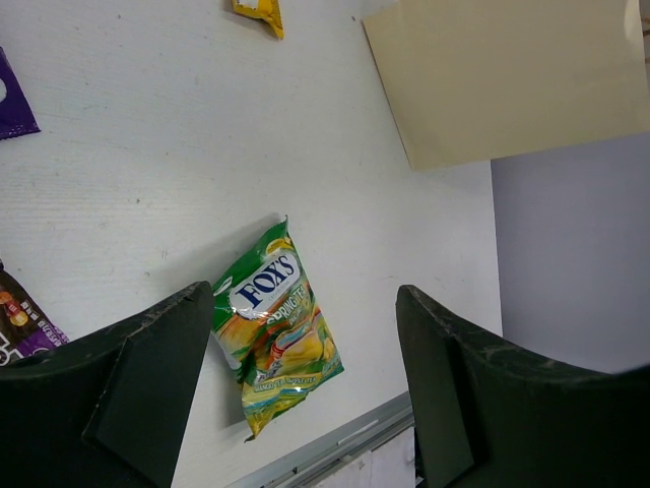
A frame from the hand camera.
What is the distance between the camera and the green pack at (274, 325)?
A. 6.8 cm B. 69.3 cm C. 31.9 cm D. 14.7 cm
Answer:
C
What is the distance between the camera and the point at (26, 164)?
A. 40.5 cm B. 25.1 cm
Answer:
B
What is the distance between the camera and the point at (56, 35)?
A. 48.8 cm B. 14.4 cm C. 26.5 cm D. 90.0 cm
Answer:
C
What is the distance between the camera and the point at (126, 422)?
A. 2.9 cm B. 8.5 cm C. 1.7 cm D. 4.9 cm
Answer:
B
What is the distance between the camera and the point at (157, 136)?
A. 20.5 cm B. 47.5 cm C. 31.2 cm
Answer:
C
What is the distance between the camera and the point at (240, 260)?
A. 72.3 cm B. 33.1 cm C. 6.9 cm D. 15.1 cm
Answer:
B
